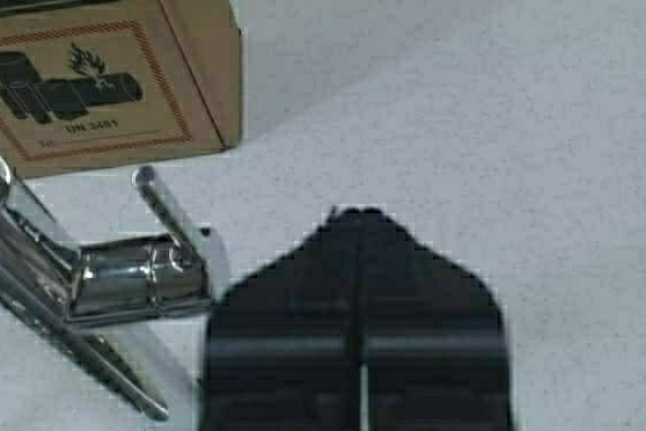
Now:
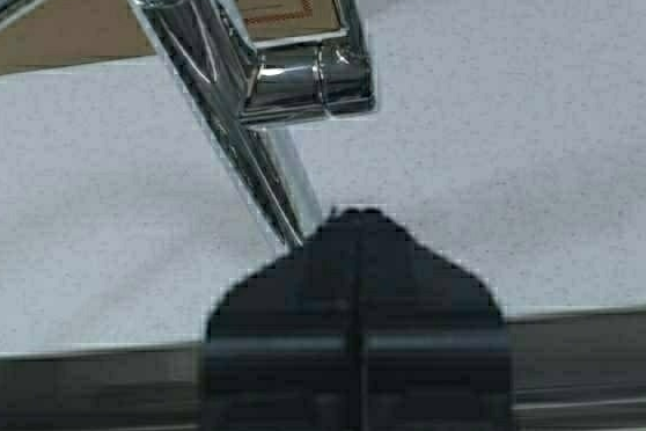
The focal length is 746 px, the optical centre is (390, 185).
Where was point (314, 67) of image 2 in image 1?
[146, 269]
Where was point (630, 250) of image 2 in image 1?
[521, 400]
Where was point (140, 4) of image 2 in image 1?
out of view
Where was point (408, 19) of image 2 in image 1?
[296, 139]
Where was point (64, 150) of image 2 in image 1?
out of view
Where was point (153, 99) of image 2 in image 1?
hidden
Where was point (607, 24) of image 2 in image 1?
[499, 145]
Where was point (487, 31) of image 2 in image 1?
[378, 153]
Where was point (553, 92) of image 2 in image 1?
[444, 220]
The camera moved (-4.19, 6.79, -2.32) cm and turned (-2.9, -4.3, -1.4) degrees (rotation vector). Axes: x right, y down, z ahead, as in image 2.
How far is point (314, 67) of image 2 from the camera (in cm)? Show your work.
In image 1: (146, 269)
Lens distortion: small
Corrected for the turn = (146, 269) rotated by (2.9, 4.3, 1.4) degrees = (206, 224)
Parallax in y = 224 - 67 = 157 px
Pixels from centre = 224 - 185 = 39 px
Depth = (focal length × move down - pixels from centre × move ahead) / parallax = (746 × 6.79 - 39 × (-2.32)) / 157 = (5065.34 - (-90.48)) / 157 = 5155.82 / 157 = 32.8 cm
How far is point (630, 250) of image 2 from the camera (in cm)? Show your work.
In image 1: (521, 400)
Lens distortion: small
Corrected for the turn = (521, 400) rotated by (2.9, 4.3, 1.4) degrees = (573, 367)
Parallax in y = 367 - 250 = 117 px
Pixels from centre = 367 - 185 = 182 px
Depth = (focal length × move down - pixels from centre × move ahead) / parallax = (746 × 6.79 - 182 × (-2.32)) / 117 = (5065.34 - (-422.24)) / 117 = 5487.58 / 117 = 46.9 cm
